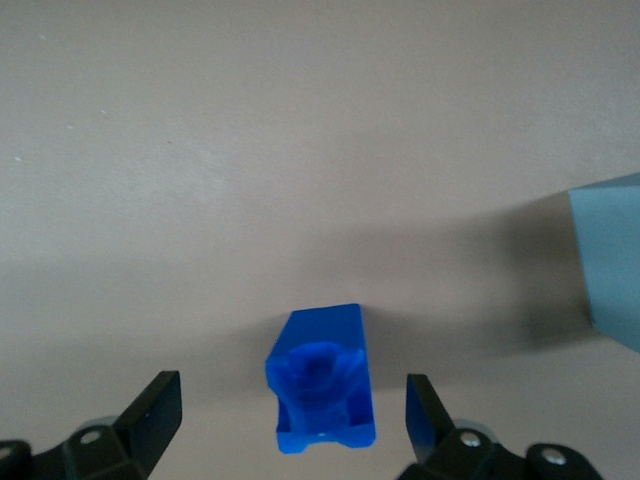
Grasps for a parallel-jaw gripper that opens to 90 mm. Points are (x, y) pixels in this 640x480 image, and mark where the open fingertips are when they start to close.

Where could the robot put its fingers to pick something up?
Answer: [[254, 381], [390, 365]]

